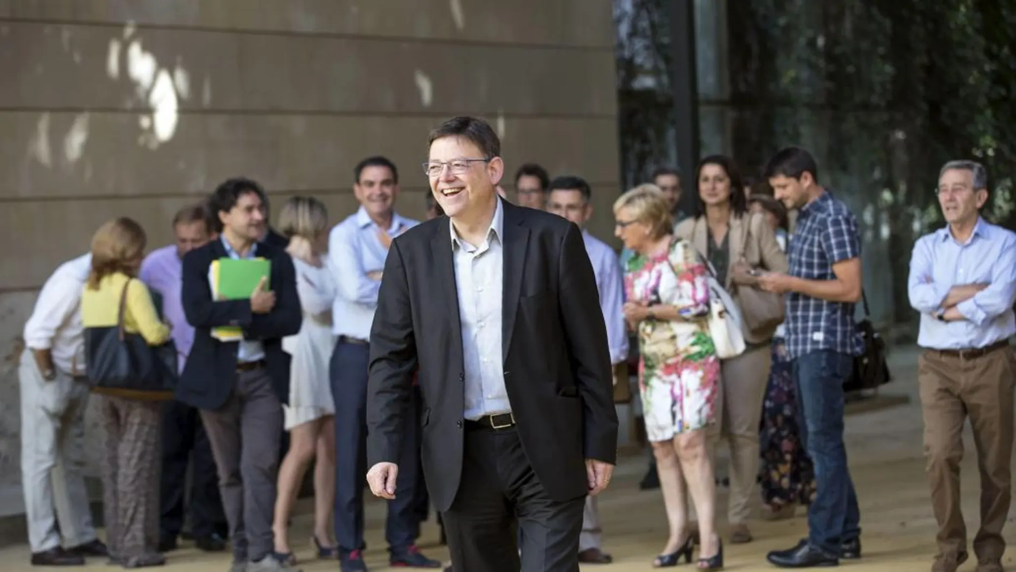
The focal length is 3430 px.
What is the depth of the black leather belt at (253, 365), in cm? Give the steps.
Edge pixels: (236, 368), (266, 362)
True size ~ 16.1 cm
Apparent size = sqrt((266 - 236)**2 + (368 - 362)**2) = 31 px
Distance = focal length * true size / apparent size = 3430 * 16.1 / 31 = 1781.4 cm
